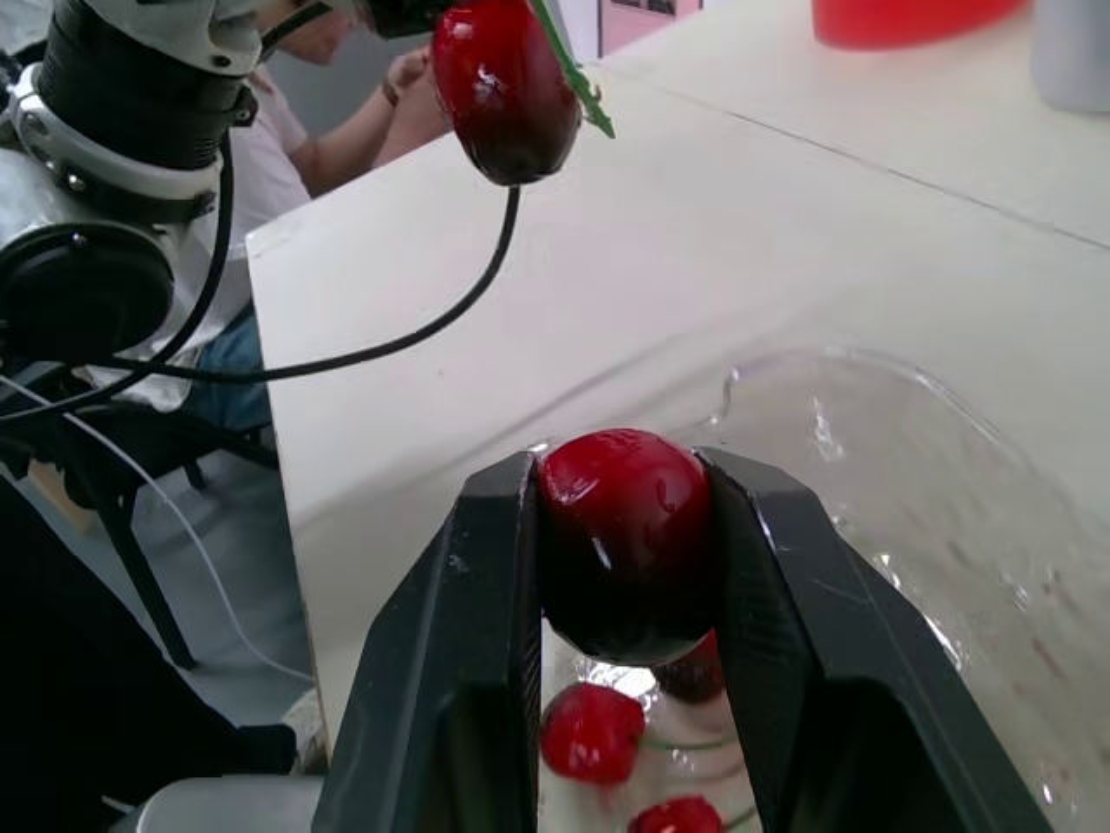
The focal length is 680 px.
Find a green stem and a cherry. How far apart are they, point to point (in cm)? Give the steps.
Green stem: at (587, 94), depth ≈ 11.0 cm
Cherry: at (592, 728), depth ≈ 19.9 cm
Difference across the image ≈ 14.4 cm
Depth difference = 19.9 - 11.0 = 8.9 cm
Distance = √(difference across the image² + depth difference²) = √(14.4² + 8.9²) = 16.9 cm
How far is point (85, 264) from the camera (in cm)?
22.7
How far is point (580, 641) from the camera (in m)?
0.09
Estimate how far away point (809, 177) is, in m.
0.42
